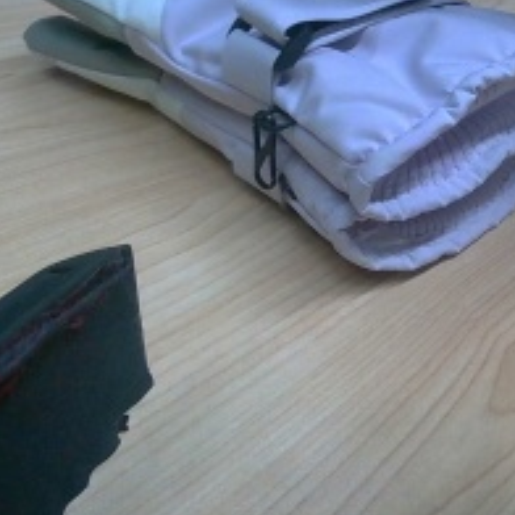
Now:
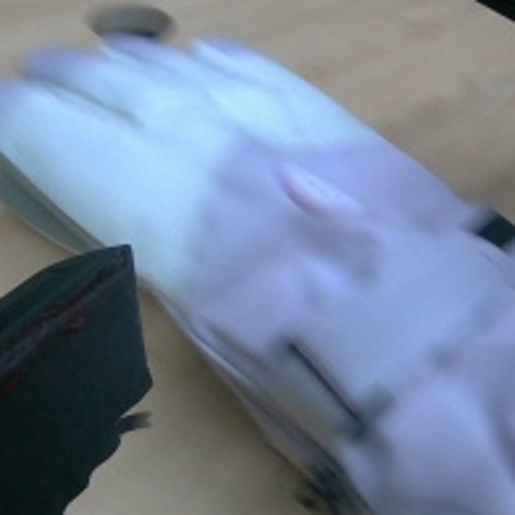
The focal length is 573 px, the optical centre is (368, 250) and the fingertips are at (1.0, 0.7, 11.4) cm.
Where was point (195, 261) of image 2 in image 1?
out of view
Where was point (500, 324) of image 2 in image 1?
[417, 16]
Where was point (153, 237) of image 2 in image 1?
out of view
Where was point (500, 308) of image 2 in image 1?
[419, 11]
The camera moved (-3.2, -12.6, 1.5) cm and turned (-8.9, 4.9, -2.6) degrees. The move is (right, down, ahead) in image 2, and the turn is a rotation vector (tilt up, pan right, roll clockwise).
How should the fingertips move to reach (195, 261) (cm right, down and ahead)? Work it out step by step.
In image 1: out of view, so can't triangulate
Depth ≈ 16.9 cm
Right of the camera = (x - centre x) × depth / focal length = (195 - 368) × 16.9 / 573 = -5.1 cm
Down from the camera = (y - centre y) × depth / focal length = (261 - 250) × 16.9 / 573 = 0.3 cm
Offset = (right, down, depth) - fingertips = (-5.1, 0.3, 16.9) - (1.0, 0.7, 11.4) = (-6.1, -0.4, 5.5) cm
Between the fingers? no
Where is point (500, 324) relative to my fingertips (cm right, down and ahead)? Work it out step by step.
In image 1: (417, 16)
Lens distortion: small
Corrected for the turn = (417, 16) rotated by (8.9, -4.9, 2.6) degrees = (383, -93)
Parallax in y = -93 - 324 = -417 px
Pixels from centre = -93 - 250 = -343 px
Depth = (focal length × move down - pixels from centre × move ahead) / parallax = (573 × (-12.6) - (-343) × 1.5) / (-417) = (-7219.8 - (-514.5)) / (-417) = -6705.3 / (-417) = 16.1 cm
Right of the camera = (x - centre x) × depth / focal length = (500 - 368) × 16.1 / 573 = 3.7 cm
Down from the camera = (y - centre y) × depth / focal length = (324 - 250) × 16.1 / 573 = 2.1 cm
Offset = (right, down, depth) - fingertips = (3.7, 2.1, 16.1) - (1.0, 0.7, 11.4) = (2.7, 1.4, 4.7) cm
Between the fingers? no
